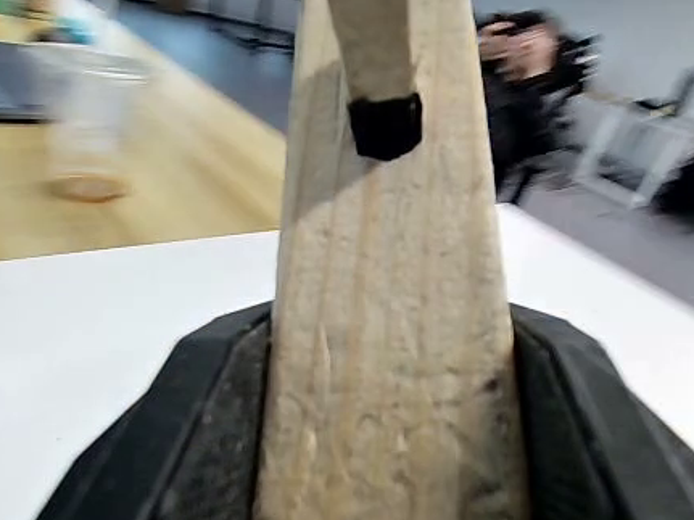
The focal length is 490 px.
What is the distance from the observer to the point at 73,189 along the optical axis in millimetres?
483

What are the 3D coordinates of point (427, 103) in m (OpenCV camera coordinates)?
(0.015, -0.030, 0.093)

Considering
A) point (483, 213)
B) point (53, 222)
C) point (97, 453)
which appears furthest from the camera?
point (53, 222)

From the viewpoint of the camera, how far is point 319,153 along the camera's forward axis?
9.3 cm

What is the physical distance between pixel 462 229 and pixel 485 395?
0.028 meters

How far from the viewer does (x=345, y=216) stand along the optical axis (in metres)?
0.087

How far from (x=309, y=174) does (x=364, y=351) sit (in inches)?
1.37

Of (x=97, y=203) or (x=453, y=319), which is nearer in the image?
(x=453, y=319)

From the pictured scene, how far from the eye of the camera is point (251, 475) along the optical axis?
73 millimetres

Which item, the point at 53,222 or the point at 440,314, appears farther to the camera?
the point at 53,222

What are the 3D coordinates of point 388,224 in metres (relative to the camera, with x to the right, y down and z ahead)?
(0.007, -0.006, 0.085)

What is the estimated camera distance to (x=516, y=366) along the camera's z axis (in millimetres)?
74

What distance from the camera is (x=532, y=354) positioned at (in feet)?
0.231

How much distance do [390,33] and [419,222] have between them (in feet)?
0.100

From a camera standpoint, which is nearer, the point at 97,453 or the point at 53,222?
the point at 97,453

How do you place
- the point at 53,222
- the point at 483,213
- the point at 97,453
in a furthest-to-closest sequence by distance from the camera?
the point at 53,222 → the point at 483,213 → the point at 97,453

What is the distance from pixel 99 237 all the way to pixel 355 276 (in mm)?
406

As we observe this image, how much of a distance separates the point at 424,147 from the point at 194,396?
5.7cm

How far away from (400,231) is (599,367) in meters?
0.038

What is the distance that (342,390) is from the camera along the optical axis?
0.076 metres

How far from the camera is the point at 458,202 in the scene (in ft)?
0.277

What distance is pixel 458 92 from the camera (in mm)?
93

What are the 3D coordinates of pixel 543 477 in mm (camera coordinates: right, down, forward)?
(27, 29, 64)
